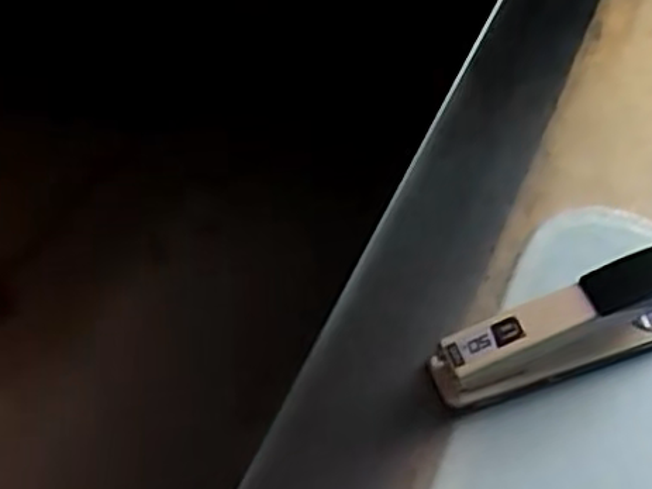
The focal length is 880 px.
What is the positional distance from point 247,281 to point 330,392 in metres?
1.24

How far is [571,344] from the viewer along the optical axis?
47.0 centimetres

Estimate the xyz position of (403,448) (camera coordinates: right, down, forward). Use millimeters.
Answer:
(40, 106, 456)

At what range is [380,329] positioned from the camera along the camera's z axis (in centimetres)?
50.5

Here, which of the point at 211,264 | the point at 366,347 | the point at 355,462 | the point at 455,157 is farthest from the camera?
the point at 211,264

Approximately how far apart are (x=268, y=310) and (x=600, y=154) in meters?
1.14

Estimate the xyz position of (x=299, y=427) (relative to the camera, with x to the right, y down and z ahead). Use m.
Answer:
(-0.014, 0.097, 0.468)

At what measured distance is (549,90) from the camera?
619mm

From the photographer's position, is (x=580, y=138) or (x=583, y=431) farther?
(x=580, y=138)

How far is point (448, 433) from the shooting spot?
0.46 meters

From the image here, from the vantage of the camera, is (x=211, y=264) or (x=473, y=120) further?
(x=211, y=264)

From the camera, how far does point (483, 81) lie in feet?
2.08

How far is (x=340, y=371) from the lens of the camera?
1.604ft

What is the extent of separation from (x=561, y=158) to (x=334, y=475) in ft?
0.90

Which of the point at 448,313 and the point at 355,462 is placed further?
the point at 448,313

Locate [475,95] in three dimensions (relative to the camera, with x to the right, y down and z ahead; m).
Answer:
(0.107, -0.107, 0.624)

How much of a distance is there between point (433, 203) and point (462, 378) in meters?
0.15

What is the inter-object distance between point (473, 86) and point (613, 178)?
0.12 m

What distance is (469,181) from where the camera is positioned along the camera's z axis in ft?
1.85

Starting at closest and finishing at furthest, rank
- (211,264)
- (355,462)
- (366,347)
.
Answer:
(355,462) → (366,347) → (211,264)

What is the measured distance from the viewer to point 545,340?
1.472 ft

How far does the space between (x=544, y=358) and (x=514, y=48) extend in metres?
0.29

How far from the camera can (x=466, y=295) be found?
0.52 meters
